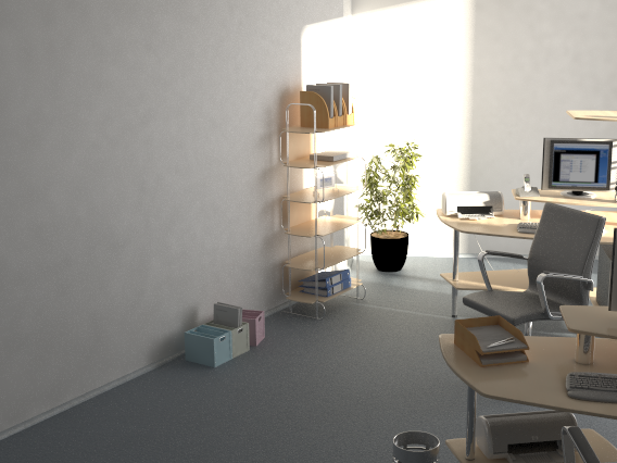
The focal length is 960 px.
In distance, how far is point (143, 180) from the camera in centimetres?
591

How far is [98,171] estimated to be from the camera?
5585mm

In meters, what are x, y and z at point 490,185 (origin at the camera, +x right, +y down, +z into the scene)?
(1.61, -0.41, 8.53)

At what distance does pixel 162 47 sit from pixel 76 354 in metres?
1.92

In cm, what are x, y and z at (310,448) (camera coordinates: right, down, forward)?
(1, 114, 505)

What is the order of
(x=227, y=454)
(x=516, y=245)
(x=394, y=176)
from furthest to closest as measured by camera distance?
1. (x=516, y=245)
2. (x=394, y=176)
3. (x=227, y=454)

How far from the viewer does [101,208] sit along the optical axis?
564 centimetres

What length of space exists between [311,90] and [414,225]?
219cm

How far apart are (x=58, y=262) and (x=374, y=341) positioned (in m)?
2.27

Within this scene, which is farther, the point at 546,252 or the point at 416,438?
the point at 546,252

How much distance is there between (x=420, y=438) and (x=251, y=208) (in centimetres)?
286

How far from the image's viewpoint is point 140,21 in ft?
18.8

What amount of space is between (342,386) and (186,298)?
126cm

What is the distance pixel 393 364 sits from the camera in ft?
20.3

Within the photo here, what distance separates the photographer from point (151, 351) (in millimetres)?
6161

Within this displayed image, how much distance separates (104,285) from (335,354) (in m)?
1.60

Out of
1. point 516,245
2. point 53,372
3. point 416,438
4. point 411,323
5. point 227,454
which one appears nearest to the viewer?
point 416,438

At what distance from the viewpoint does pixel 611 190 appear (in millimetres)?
6803

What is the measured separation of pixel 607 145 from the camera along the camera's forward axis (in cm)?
672

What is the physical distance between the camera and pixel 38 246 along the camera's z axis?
528cm

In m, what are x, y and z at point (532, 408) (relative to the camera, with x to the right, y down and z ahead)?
(1.29, 1.01, 5.50)

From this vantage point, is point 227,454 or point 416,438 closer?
point 416,438

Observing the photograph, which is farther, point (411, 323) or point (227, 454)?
point (411, 323)
